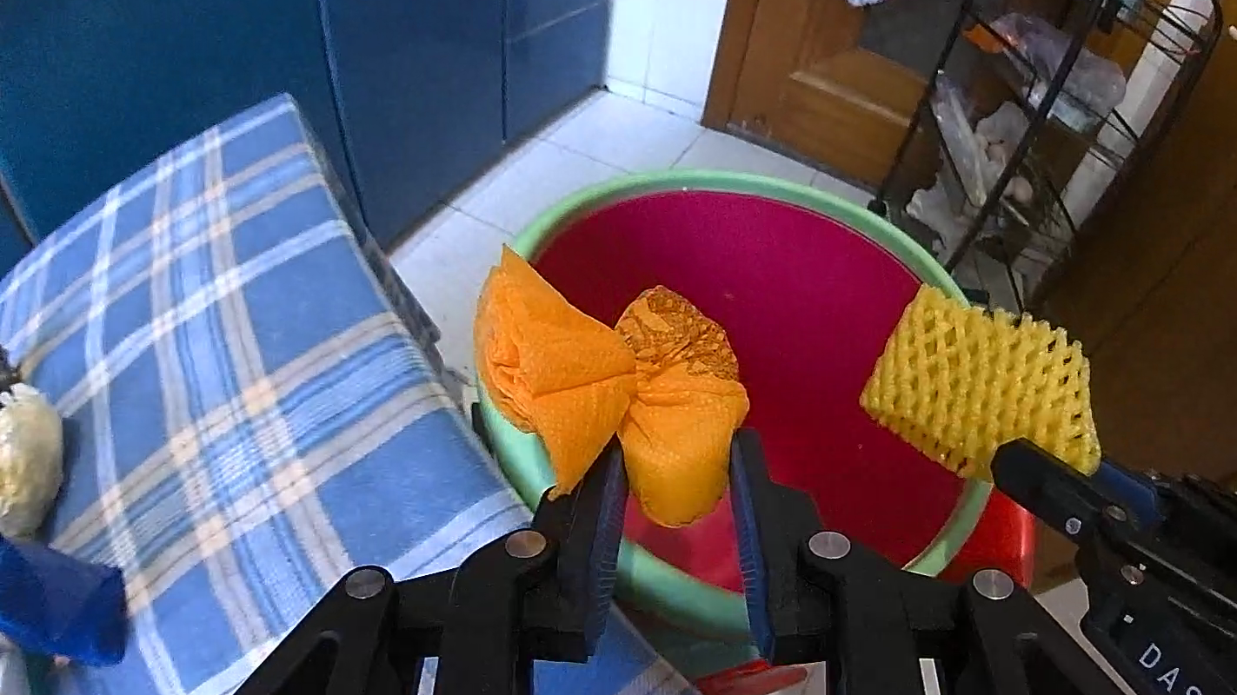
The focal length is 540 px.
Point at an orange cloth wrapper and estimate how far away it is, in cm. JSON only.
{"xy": [572, 381], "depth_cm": 10.2}
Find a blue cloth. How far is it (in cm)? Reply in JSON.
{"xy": [262, 432], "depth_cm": 13.9}
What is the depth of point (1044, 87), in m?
0.56
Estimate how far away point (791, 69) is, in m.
1.13
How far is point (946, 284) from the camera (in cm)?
27.4
